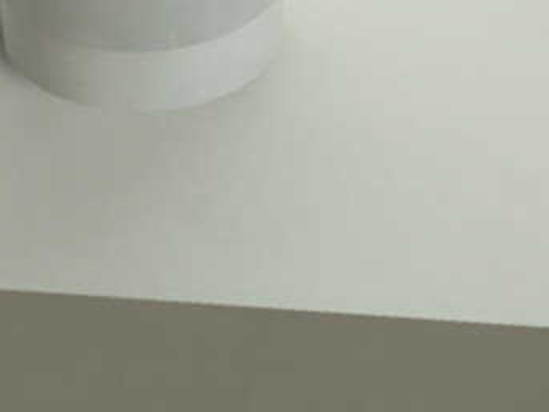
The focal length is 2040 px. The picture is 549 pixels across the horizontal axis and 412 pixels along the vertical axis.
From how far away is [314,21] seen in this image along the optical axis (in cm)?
45.3

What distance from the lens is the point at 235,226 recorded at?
0.398 m

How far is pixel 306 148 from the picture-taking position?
0.417 meters

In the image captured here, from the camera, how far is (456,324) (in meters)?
0.377
